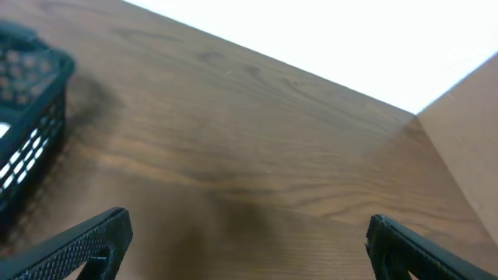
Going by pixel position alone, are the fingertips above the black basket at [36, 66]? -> no
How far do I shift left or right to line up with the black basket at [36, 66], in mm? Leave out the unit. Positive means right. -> -186
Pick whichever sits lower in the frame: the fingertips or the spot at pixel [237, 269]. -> the spot at pixel [237, 269]
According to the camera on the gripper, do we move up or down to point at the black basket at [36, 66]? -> up
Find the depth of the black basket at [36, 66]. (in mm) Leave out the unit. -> 220
